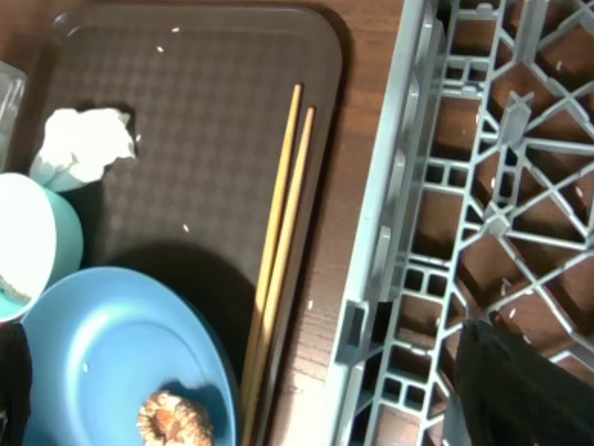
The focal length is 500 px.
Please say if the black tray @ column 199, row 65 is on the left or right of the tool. Left.
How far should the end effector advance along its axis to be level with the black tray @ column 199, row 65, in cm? ~33.8 cm.
